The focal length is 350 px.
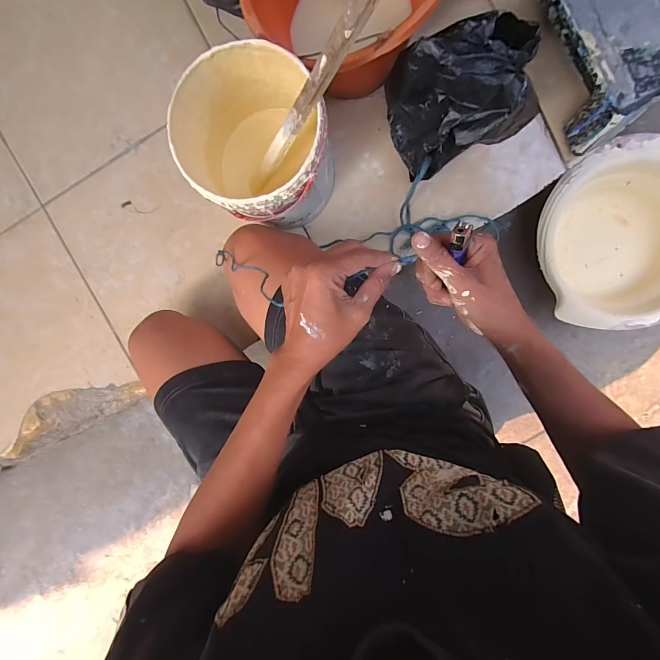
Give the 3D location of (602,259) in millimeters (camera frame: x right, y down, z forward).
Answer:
(520, -134, 659)

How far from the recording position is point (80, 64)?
593 mm

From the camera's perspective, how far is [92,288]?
25.39 inches

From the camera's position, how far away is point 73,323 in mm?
663

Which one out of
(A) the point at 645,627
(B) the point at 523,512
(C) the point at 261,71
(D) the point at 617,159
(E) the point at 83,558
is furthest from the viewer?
(E) the point at 83,558

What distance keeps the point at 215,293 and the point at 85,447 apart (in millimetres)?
535

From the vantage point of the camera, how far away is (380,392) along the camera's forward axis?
432 millimetres

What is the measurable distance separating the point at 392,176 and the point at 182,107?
1.028ft

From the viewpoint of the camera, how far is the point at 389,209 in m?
0.56

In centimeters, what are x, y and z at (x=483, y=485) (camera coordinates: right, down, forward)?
(10.8, 10.9, 24.3)

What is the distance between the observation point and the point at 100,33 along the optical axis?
0.58 m

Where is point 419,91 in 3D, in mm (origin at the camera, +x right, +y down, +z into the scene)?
(112, -299, 434)

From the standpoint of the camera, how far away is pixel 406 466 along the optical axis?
0.28 meters

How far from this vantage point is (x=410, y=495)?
0.870ft

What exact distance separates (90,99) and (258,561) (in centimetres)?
76.2

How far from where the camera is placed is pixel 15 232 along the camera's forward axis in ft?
2.13

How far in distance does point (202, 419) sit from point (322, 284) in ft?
1.03

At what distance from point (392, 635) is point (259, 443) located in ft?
0.57

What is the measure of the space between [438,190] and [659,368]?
575 millimetres

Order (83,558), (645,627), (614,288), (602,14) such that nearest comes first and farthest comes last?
(645,627) < (602,14) < (614,288) < (83,558)

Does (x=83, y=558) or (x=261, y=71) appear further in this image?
(x=83, y=558)

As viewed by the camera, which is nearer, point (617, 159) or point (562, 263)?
point (617, 159)

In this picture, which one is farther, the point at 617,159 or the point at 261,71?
the point at 617,159
